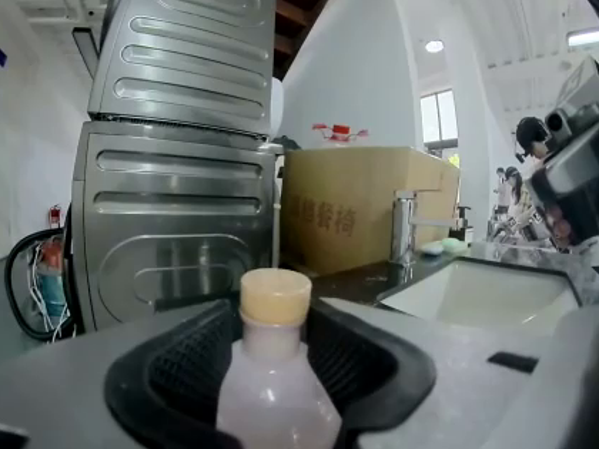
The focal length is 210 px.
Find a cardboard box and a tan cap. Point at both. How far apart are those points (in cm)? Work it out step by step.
Cardboard box: at (338, 193), depth ≈ 67.2 cm
Tan cap: at (275, 294), depth ≈ 8.5 cm
Offset across the image ≈ 22.6 cm
Depth offset = 67.2 − 8.5 = 58.7 cm
Distance = √(offset across the image² + depth offset²) = √(22.6² + 58.7²) = 62.9 cm
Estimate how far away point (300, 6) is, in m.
1.395
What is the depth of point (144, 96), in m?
0.442
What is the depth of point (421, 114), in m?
0.996
